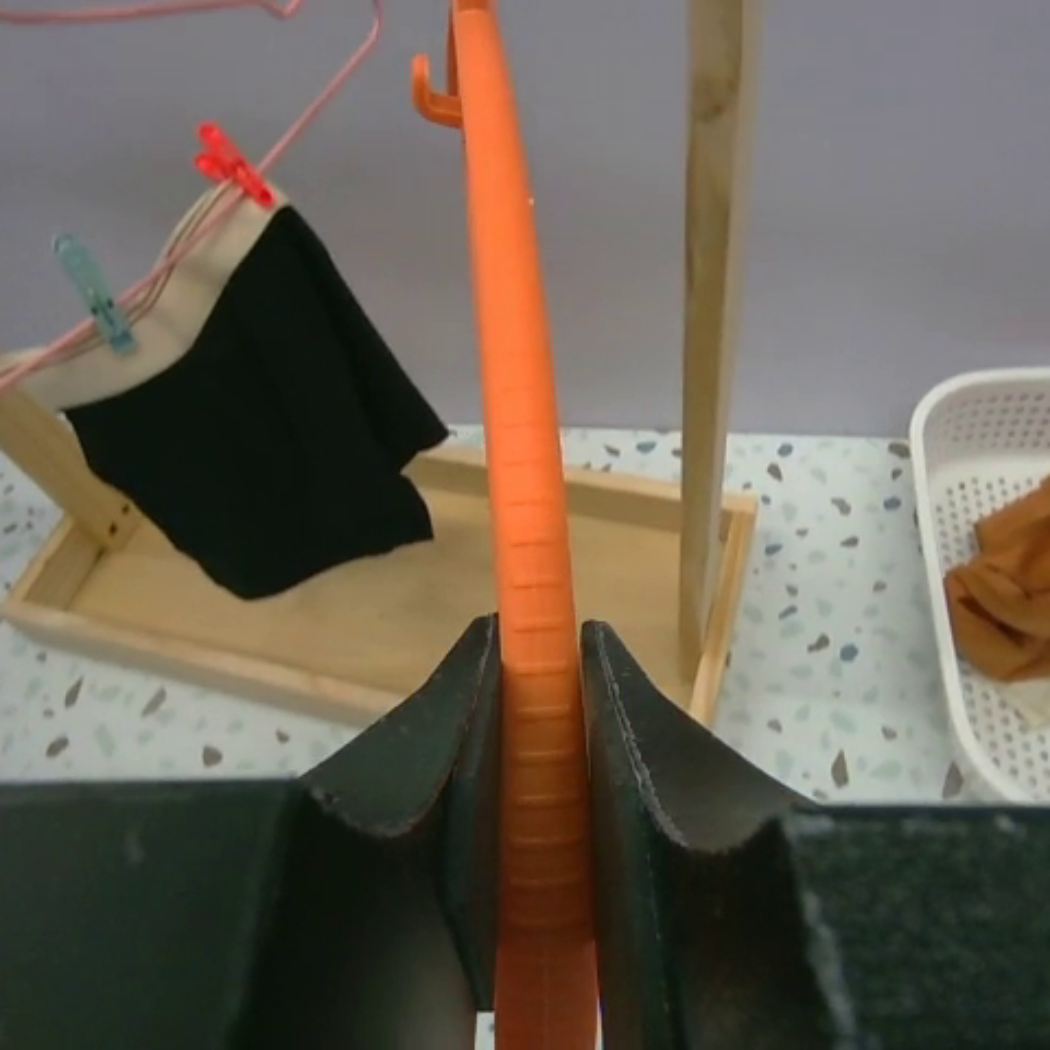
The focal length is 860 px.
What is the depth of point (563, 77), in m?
0.519
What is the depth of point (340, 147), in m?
0.579
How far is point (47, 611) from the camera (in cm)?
68.2
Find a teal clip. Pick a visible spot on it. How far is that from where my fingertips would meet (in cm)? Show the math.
Where the fingertips would meet: at (545, 642), depth ≈ 14.9 cm
Teal clip: at (71, 252), depth ≈ 38.2 cm
Ahead = object depth - fingertip depth = 38.2 - 14.9 = 23.3 cm
Right of the fingertips ≈ -21.5 cm
Down from the fingertips ≈ -14.6 cm
Straight-line distance = √(ahead² + right² + down²) = √(23.3² + (-21.5)² + (-14.6)²) = 34.9 cm
